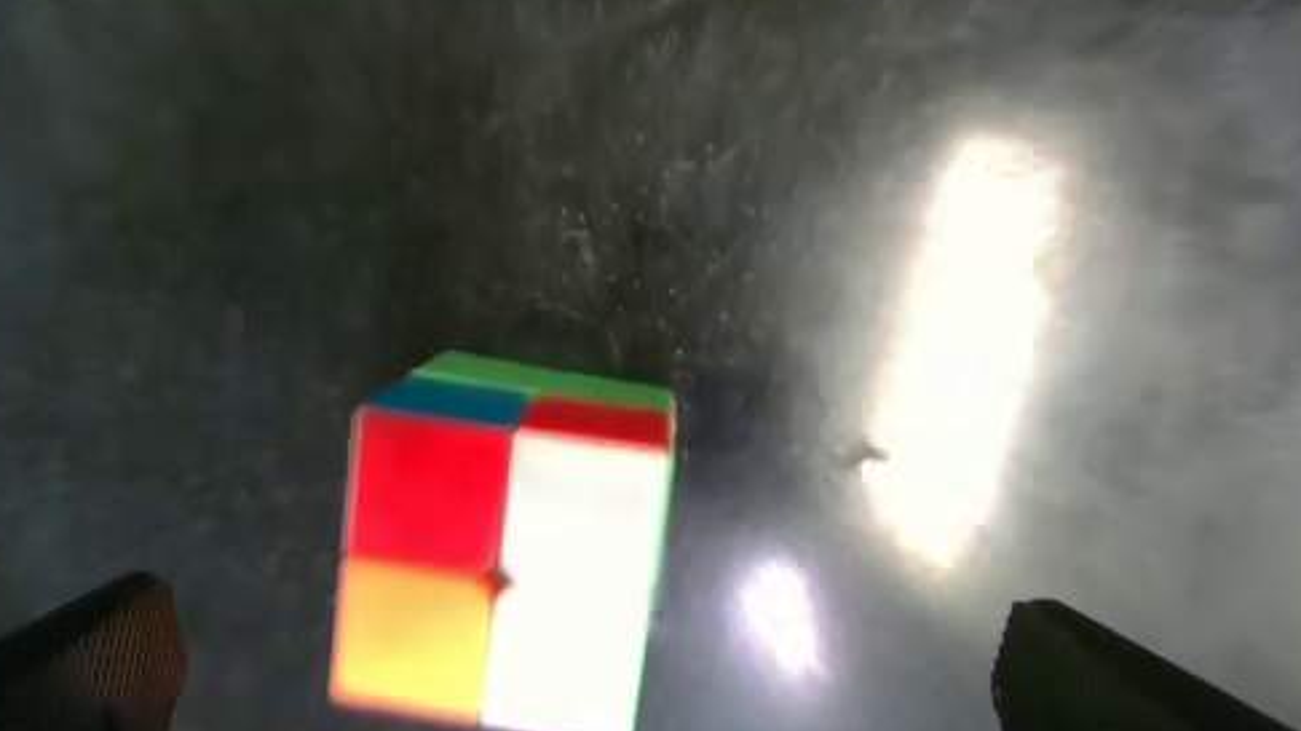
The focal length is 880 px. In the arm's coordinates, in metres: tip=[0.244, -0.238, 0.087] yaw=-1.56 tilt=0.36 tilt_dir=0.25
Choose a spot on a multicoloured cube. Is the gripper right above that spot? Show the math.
Multicoloured cube: pixel (507, 550)
Where the gripper would land: (625, 496)
Offset right in the image ≈ -0.018 m
Offset up in the image ≈ -0.010 m
Image right, in the arm's axes = (cos(yaw), sin(yaw)) = (cos(-1.56), sin(-1.56)) = (0.011, -1.000)
Image up, in the arm's axes = (-sin(yaw), cos(yaw)) = (1.000, 0.011)
Move = offset right × image right + offset up × image up = -0.018 × (0.011, -1.000) + (-0.010) × (1.000, 0.011) = (-0.010, 0.018) m
Target = tip + move = (0.244, -0.238) + (-0.010, 0.018) = (0.234, -0.220) m
Distance to move = √((-0.010)² + 0.018²) = 0.021 m
Lined up (within 0.02 m)? 0.021 ≥ 0.02, so no
